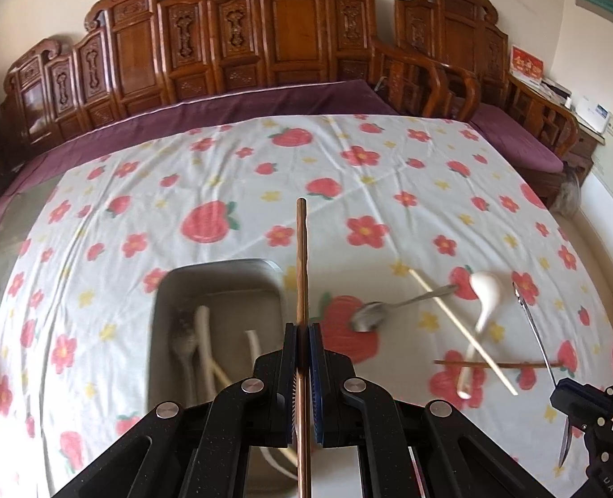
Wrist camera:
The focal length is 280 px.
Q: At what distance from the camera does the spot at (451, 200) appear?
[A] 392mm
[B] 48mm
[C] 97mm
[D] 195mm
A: [A] 392mm
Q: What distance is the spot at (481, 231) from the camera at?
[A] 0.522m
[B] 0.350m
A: [B] 0.350m
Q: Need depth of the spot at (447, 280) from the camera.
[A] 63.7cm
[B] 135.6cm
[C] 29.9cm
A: [C] 29.9cm
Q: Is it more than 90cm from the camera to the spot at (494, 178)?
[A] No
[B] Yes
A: [A] No
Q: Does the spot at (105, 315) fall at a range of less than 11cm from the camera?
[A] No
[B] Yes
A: [A] No
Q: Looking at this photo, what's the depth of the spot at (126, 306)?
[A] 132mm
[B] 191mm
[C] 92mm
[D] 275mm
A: [D] 275mm
